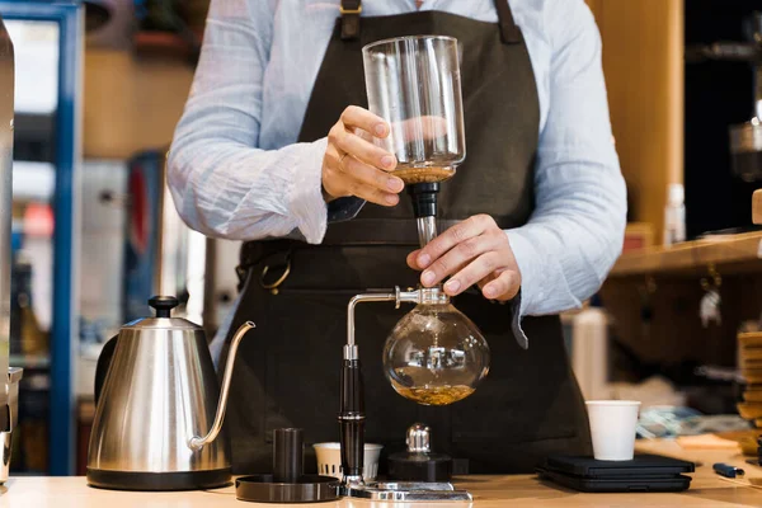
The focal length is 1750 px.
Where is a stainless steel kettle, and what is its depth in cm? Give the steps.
Pixel: (161, 408)
Edges: (149, 489), (177, 301)
Size in the image = √((177 − 149)² + (489 − 301)²) = 190 px
Actual size ≈ 18.1 cm
Distance = focal length × actual size ÷ size in the image = 1750 × 18.1 ÷ 190 = 166.7 cm
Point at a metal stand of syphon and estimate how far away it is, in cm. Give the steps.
Pixel: (357, 417)
Edges: (370, 295), (382, 498)
Size in the image = √((382 − 370)² + (498 − 295)²) = 203 px
Actual size ≈ 18.9 cm
Distance = focal length × actual size ÷ size in the image = 1750 × 18.9 ÷ 203 = 162.9 cm
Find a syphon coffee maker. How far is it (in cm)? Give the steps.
Pixel: (434, 321)
Edges: (404, 497), (427, 36)
Size in the image = √((427 − 404)² + (497 − 36)²) = 462 px
Actual size ≈ 41.7 cm
Distance = focal length × actual size ÷ size in the image = 1750 × 41.7 ÷ 462 = 158.0 cm
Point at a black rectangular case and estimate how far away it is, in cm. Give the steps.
Pixel: (619, 483)
Edges: (540, 476), (690, 485)
Size in the image = √((690 − 540)² + (485 − 476)²) = 150 px
Actual size ≈ 14.2 cm
Distance = focal length × actual size ÷ size in the image = 1750 × 14.2 ÷ 150 = 165.7 cm
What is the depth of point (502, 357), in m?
1.895
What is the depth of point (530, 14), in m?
1.947
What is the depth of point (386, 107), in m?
1.556
